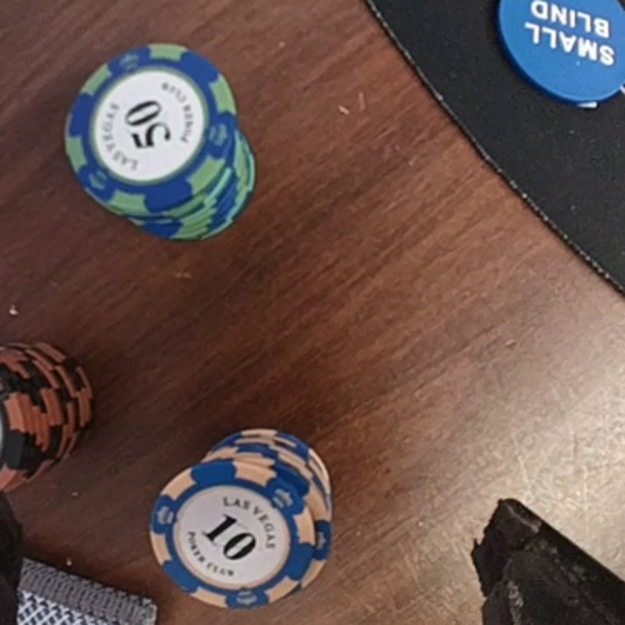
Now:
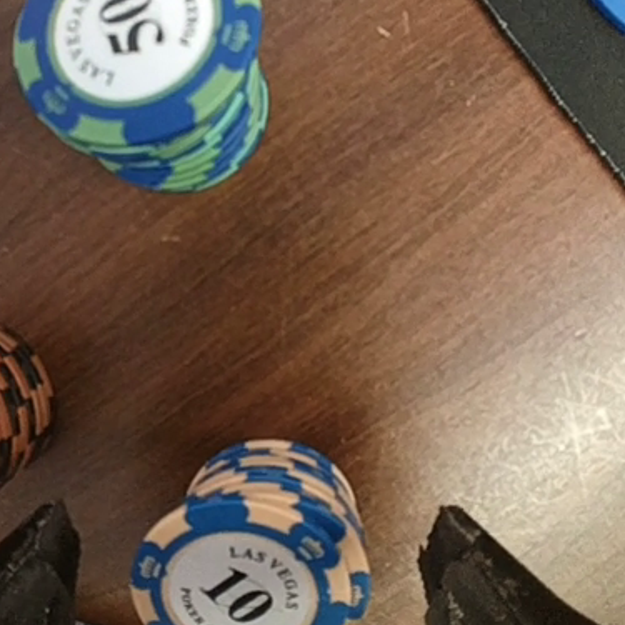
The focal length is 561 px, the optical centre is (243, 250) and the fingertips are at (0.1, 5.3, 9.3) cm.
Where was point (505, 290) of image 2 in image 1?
[444, 309]
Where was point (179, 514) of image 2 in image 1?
[186, 472]
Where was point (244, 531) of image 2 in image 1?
[233, 485]
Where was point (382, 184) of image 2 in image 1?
[343, 229]
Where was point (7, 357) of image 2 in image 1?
[58, 366]
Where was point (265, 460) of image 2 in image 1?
[254, 440]
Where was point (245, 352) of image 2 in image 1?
[241, 360]
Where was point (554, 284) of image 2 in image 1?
[484, 302]
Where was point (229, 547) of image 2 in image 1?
[222, 497]
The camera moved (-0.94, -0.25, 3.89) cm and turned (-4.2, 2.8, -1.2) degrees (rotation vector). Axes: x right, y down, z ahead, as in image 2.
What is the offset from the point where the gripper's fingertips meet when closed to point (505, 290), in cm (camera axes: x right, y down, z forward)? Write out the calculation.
Same point in image 1: (444, 309)
Lens distortion: too large to triangulate
Depth by eye ≈ 11.6 cm
Right of the camera ≈ 5.9 cm
Down from the camera ≈ 0.9 cm
From the fingertips = (right, down, depth) − fingertips = (5.9, 0.9, 11.6) − (0.1, 5.3, 9.3) = (5.8, -4.4, 2.3) cm
Between the fingers? no
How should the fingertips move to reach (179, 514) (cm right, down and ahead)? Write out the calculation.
Same point in image 1: (186, 472)
Lens distortion: significant, but it mostly cancels in the depth
Without the rotation = (186, 472) rotated by (4.2, -2.8, 1.2) degrees = (156, 425)
Shift in y = 425 − 514 = -89 px
Pixels from centre = 425 − 250 = 175 px
Depth = (focal length × move down − pixels from centre × move ahead) / shift = (561 × (-0.25) − 175 × 3.89) / (-89) = (-140.25 − 680.75) / (-89) = -821 / (-89) = 9.2 cm
Right of the camera ≈ -1.1 cm
Down from the camera ≈ 4.7 cm
From the fingertips = (right, down, depth) − fingertips = (-1.1, 4.7, 9.2) − (0.1, 5.3, 9.3) = (-1.2, -0.6, -0.1) cm
Between the fingers? yes
